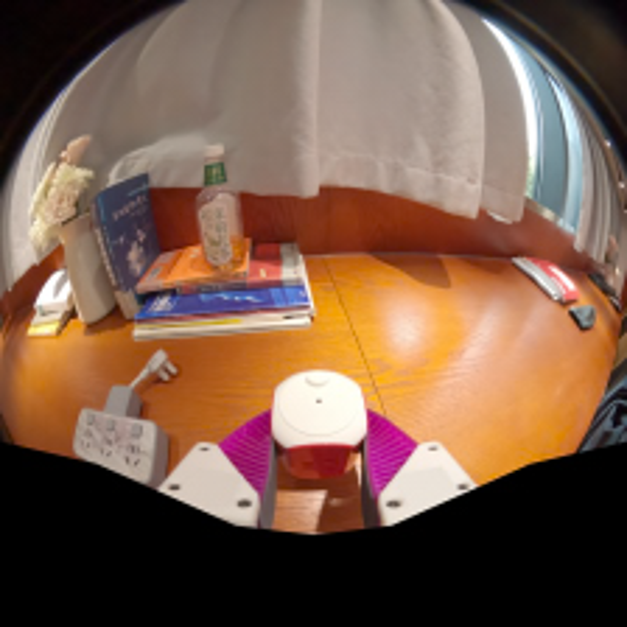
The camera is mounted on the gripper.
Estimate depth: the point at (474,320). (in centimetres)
The camera is separated from the point at (474,320) by 37.0 centimeters.
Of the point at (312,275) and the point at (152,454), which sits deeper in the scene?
In terms of distance to the camera, between the point at (312,275) and the point at (152,454) the larger belongs to the point at (312,275).
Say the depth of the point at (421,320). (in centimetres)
Seen from the camera, the point at (421,320) lies at a depth of 36.9 centimeters.
